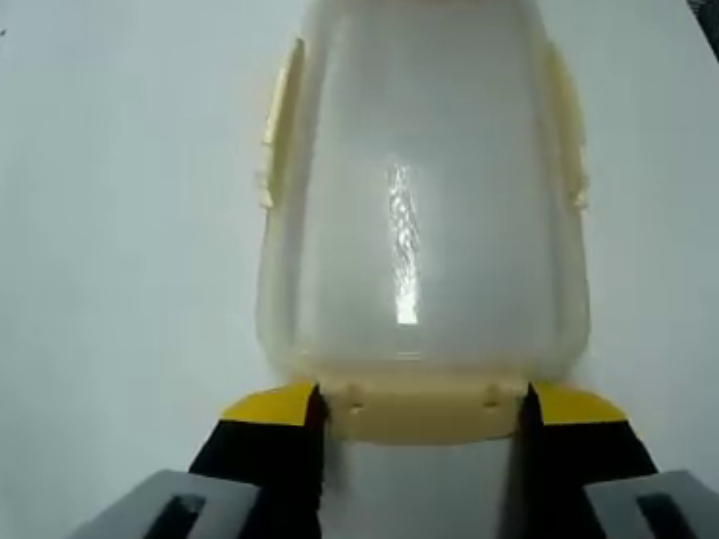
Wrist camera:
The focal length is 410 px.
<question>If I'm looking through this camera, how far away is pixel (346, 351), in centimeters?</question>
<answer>Roughly 13.5 cm</answer>
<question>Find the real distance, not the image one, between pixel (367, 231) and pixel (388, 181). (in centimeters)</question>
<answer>Roughly 2.0 cm</answer>
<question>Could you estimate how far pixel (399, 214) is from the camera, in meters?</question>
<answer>Roughly 0.143 m</answer>
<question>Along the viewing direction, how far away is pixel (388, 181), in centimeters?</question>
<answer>Roughly 14.6 cm</answer>
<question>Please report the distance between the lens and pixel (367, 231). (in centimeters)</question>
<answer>Roughly 14.4 cm</answer>
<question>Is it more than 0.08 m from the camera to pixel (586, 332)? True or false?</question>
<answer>True</answer>
